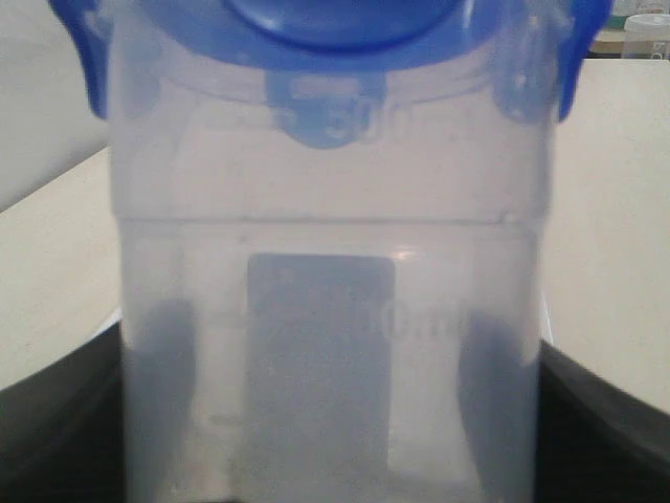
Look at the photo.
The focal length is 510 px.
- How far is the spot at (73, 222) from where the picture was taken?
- Roughly 45.3 cm from the viewpoint.
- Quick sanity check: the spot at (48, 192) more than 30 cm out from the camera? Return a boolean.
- true
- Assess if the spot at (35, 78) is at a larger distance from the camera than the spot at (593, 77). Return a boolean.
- false
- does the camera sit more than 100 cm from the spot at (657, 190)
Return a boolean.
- false
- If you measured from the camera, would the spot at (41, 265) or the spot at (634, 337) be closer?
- It looks like the spot at (634, 337) is nearer.
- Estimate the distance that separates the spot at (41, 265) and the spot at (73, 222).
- My estimate is 6.5 cm.
